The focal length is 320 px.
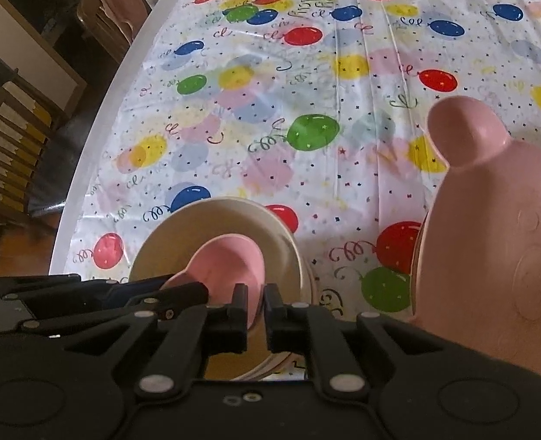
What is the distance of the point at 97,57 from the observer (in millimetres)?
2116

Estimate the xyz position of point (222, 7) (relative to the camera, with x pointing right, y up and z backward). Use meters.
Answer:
(-0.077, 0.364, -0.465)

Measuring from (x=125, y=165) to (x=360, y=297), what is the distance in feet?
1.023

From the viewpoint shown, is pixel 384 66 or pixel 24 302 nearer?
pixel 24 302

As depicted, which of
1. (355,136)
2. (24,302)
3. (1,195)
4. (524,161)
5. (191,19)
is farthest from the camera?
(1,195)

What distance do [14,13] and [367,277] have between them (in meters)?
2.416

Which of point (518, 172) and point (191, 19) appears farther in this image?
point (191, 19)

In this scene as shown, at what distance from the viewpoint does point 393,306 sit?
22.5 centimetres

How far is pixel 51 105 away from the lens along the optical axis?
1.610 m

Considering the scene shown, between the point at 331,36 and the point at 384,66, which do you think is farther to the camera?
the point at 331,36

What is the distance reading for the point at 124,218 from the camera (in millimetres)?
338

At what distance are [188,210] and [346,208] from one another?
0.137 metres

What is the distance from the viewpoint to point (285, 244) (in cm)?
17.5

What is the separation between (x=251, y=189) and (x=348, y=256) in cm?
11.0

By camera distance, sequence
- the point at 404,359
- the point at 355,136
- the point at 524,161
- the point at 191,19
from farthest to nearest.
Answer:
the point at 191,19 > the point at 355,136 > the point at 524,161 > the point at 404,359

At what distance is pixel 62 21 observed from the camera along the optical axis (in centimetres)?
229.1

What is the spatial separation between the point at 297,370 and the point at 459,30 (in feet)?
1.387

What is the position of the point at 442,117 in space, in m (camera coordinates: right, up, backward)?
(0.132, 0.077, -0.214)

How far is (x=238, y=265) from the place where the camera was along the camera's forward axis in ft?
0.567

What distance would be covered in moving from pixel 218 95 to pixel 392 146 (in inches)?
8.42

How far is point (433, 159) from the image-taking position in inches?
10.30

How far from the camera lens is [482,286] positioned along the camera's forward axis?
0.611 ft

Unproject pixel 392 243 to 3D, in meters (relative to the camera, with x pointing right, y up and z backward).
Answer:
(0.096, -0.018, -0.243)
